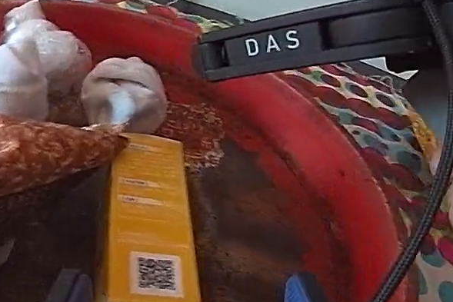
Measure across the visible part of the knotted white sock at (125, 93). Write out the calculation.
Actual span ≈ 5.0 cm
Edge pixels: (81, 88), (166, 98)
Apparent span = sqrt((166 - 81)^2 + (98 - 88)^2) = 86 px
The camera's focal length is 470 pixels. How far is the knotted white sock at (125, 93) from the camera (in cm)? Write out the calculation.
Distance from the camera = focal length * actual span / apparent span = 470 * 5.0 / 86 = 27.3 cm
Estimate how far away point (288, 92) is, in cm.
31.3
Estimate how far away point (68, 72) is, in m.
0.278
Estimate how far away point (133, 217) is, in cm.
17.0
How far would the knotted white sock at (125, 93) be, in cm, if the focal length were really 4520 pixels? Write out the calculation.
Distance from the camera = focal length * actual span / apparent span = 4520 * 5.0 / 86 = 262.8 cm
